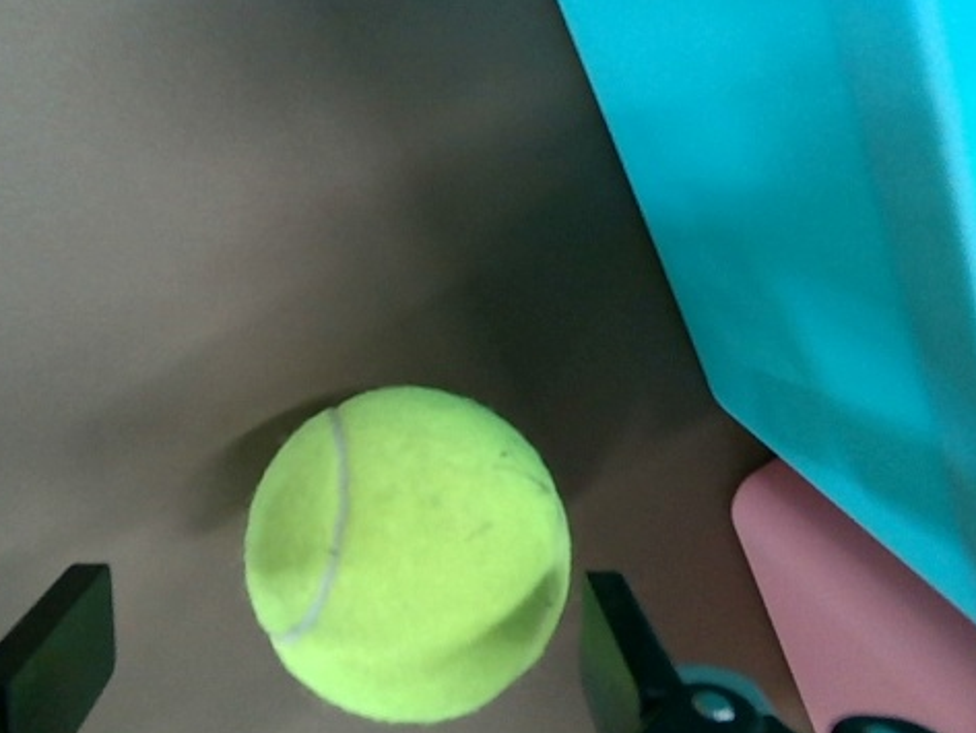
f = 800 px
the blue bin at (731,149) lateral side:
right
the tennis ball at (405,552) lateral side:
right
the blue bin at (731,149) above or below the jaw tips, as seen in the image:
above
